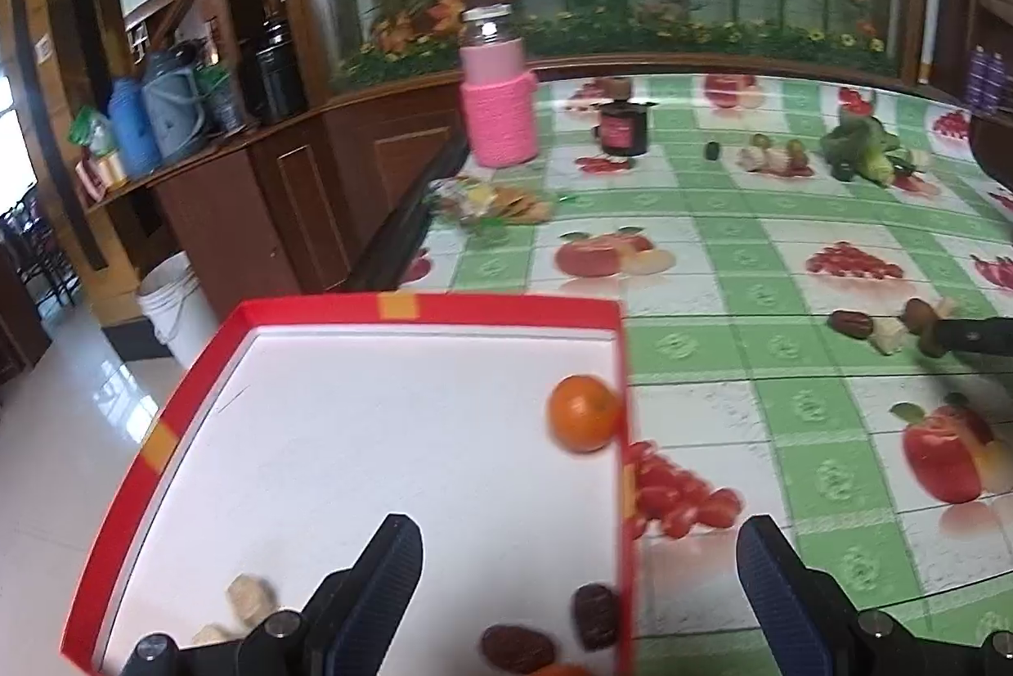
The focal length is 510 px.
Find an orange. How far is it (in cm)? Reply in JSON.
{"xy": [582, 403], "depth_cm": 22.4}
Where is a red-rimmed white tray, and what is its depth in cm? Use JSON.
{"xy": [323, 414], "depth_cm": 25.5}
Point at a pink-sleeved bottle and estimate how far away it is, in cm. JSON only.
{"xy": [500, 86], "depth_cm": 45.0}
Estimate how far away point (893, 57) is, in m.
1.081
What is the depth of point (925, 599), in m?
0.172
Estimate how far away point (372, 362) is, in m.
0.283
